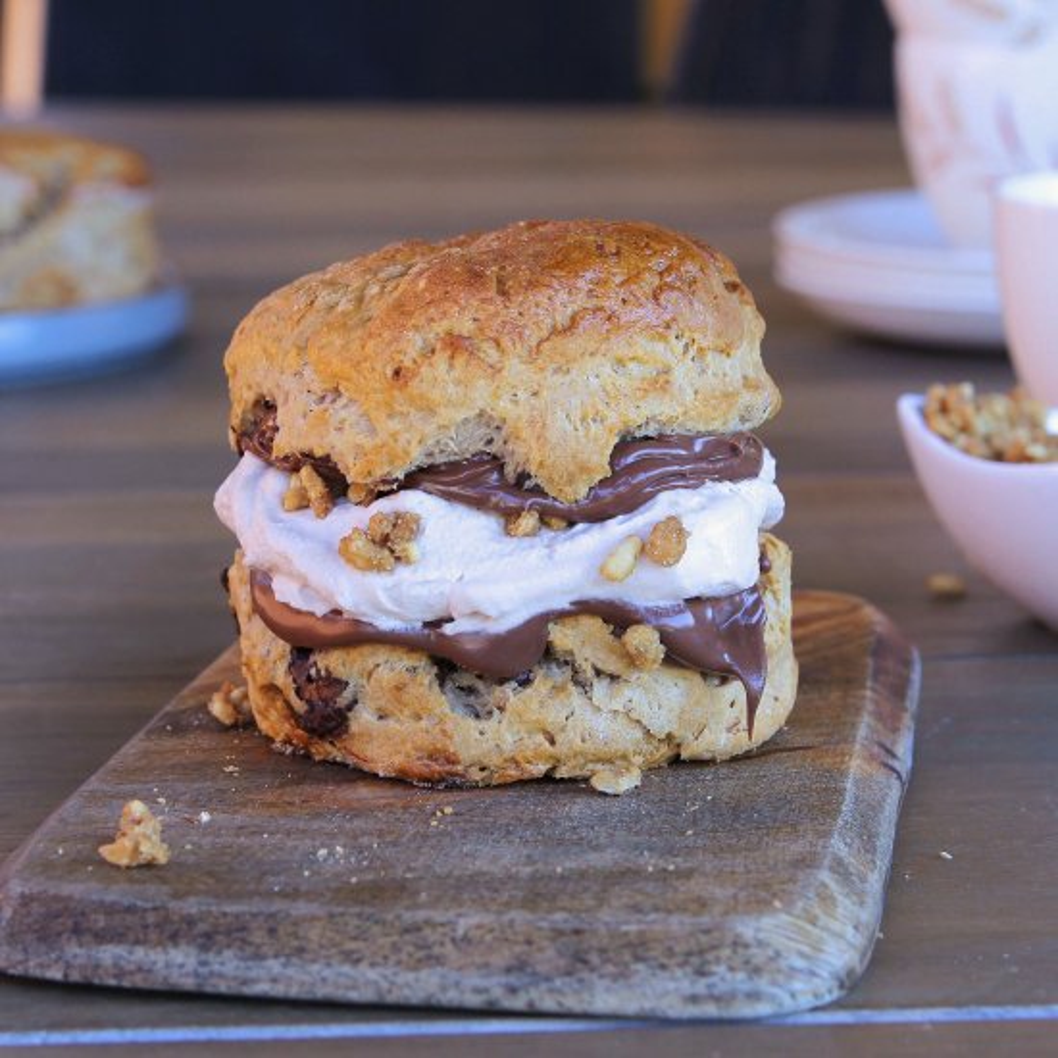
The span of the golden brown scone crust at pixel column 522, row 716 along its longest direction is 2.8 inches.
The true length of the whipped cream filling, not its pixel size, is 2.6 inches.
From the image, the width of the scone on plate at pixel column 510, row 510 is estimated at 3.0 inches.
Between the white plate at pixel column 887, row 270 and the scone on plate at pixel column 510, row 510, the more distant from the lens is the white plate.
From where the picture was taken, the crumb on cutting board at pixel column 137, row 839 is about 14.3 inches away.
